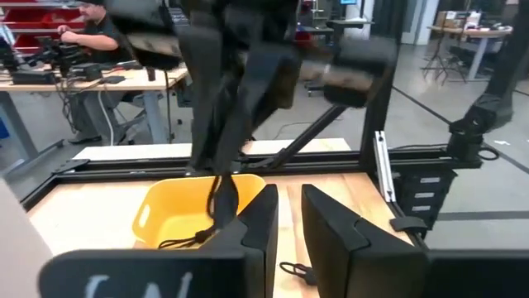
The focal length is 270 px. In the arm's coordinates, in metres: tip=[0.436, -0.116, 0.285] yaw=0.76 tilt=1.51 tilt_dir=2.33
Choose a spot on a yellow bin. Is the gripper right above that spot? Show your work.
Yellow bin: pixel (171, 216)
Spot straight below the gripper: below the image
Gap right in the image ≈ -0.190 m
Gap up in the image ≈ 0.318 m
Image right, in the arm's axes = (cos(yaw), sin(yaw)) = (cos(0.76), sin(0.76)) = (0.725, 0.689)
Image up, in the arm's axes = (-sin(yaw), cos(yaw)) = (-0.689, 0.725)
Move = gap right * image right + gap up * image up = -0.190 * (0.725, 0.689) + 0.318 * (-0.689, 0.725) = (-0.357, 0.100) m
Goal = tip + move = (0.436, -0.116) + (-0.357, 0.100) = (0.079, -0.016) m
Length of the move = sqrt((-0.357)^2 + 0.100^2) = 0.371 m
Lined up (within 0.02 m)? 0.371 >= 0.02, so no
